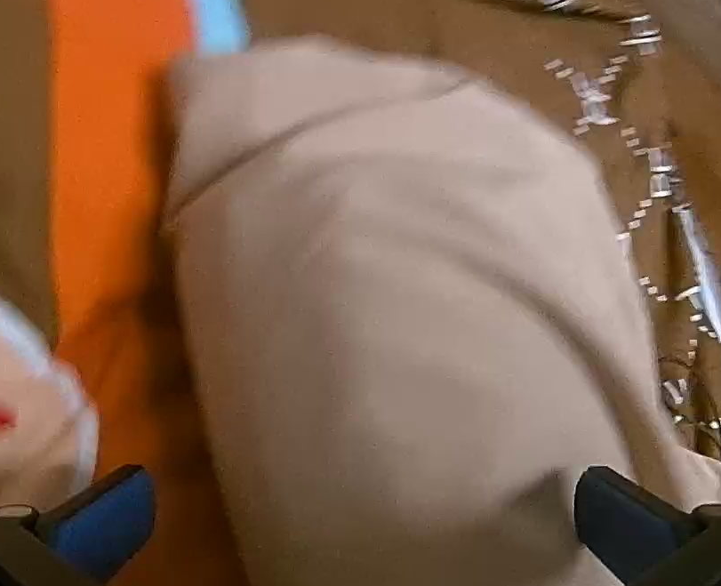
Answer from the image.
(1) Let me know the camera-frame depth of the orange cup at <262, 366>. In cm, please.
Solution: I don't see an orange cup.
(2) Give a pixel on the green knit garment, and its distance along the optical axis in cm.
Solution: The camera can't see the green knit garment from here.
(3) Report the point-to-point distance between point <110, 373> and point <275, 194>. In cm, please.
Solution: About 7 centimeters.
